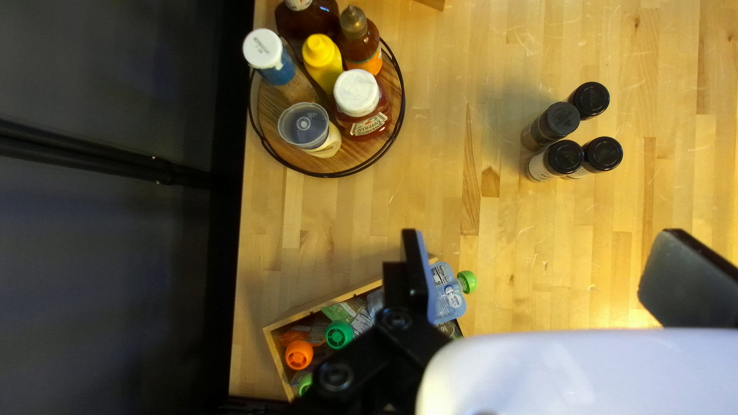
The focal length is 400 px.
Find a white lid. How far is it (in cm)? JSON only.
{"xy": [357, 88], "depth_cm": 46.9}
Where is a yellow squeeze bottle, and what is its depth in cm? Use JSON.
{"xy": [321, 55], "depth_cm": 48.2}
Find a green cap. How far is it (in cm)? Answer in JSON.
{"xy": [339, 332], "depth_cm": 48.3}
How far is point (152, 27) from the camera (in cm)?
67.4
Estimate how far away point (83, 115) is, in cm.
55.2
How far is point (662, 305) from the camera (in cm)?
14.0
